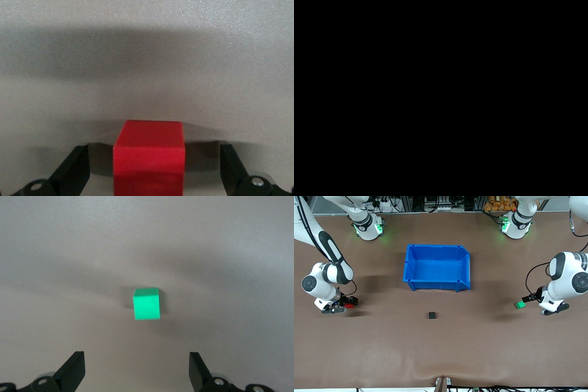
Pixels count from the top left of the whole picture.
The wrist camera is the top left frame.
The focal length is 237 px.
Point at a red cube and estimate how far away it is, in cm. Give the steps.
Pixel: (149, 165)
Edges: (113, 165), (184, 165)
Span in the image = 184 - 113 = 71 px
Actual span ≈ 3.5 cm
Distance = focal length × actual span / span in the image = 237 × 3.5 / 71 = 11.7 cm
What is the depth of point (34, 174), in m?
0.148
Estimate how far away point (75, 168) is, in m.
0.130
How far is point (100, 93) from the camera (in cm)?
14.0
